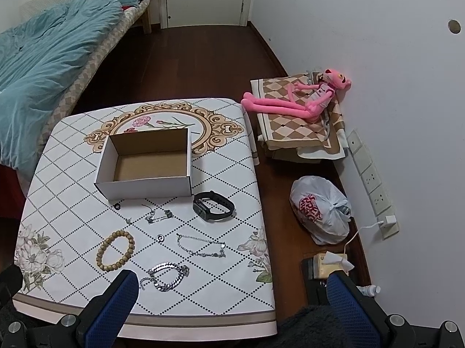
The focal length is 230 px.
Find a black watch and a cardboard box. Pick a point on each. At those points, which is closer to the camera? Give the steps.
Black watch: at (200, 207), depth ≈ 39.0 cm
Cardboard box: at (141, 164), depth ≈ 45.3 cm
Compare the depths: 39.0 < 45.3
Answer: black watch
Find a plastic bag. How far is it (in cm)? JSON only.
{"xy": [324, 210], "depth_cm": 74.7}
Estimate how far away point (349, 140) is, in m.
0.820
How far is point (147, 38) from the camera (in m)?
1.636
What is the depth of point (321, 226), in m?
0.772
